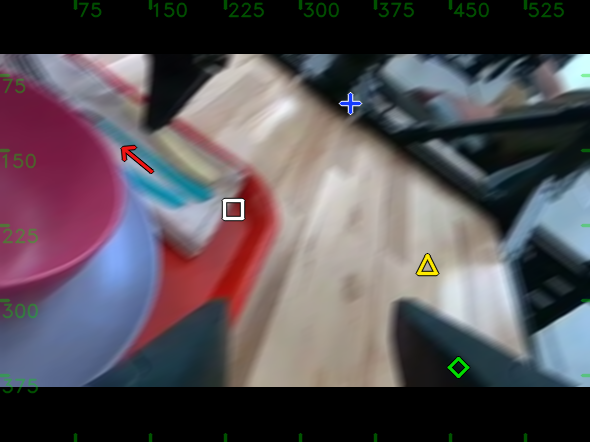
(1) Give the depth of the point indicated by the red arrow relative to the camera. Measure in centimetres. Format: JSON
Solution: {"estimate_cm": 38.5}
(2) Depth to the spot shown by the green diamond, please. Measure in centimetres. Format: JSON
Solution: {"estimate_cm": 7.4}
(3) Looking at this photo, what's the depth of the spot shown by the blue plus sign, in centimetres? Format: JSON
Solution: {"estimate_cm": 74.0}
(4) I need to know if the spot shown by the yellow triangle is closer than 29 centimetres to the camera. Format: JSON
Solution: {"estimate": false}
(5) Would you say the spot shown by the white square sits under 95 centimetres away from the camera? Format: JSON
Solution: {"estimate": true}
